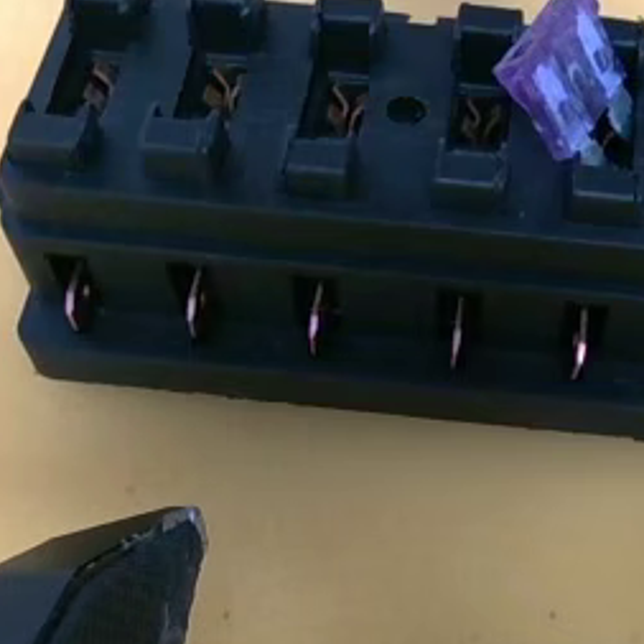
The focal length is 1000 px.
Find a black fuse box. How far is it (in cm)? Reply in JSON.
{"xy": [266, 197], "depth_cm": 10.9}
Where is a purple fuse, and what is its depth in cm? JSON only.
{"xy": [561, 75], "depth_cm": 10.8}
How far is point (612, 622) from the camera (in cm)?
11.3
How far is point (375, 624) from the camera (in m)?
0.113
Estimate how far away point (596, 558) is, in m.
0.118
